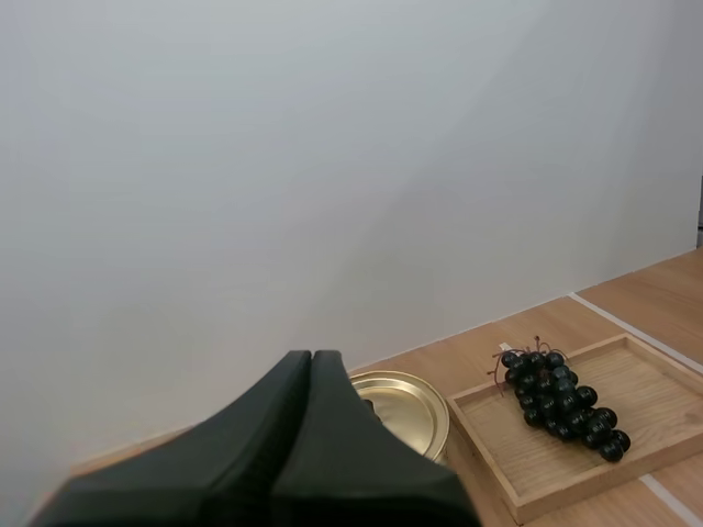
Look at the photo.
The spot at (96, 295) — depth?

About 52.5 cm.

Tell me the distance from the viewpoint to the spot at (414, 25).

About 50.5 cm from the camera.

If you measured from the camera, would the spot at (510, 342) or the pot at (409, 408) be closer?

It's the pot at (409, 408).

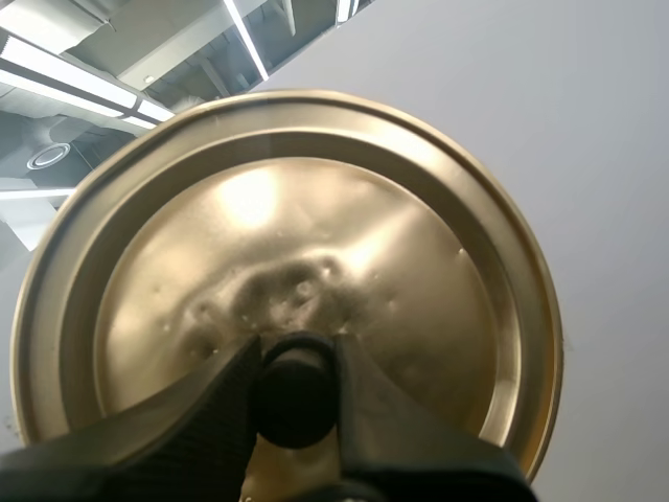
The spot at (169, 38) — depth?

About 234.7 cm.

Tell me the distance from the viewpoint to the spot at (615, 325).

About 38.7 cm from the camera.

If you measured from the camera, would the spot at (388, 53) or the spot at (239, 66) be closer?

It's the spot at (388, 53).

